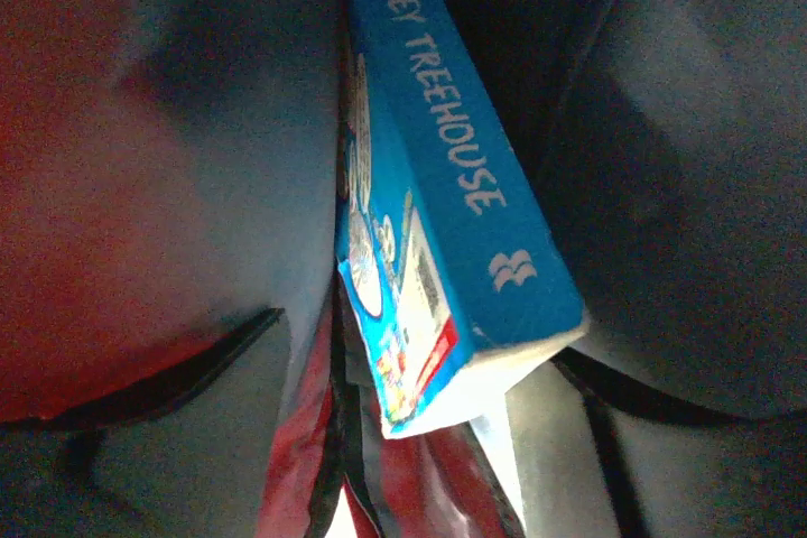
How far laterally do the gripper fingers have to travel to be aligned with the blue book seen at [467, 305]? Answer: Maybe 19 millimetres right.
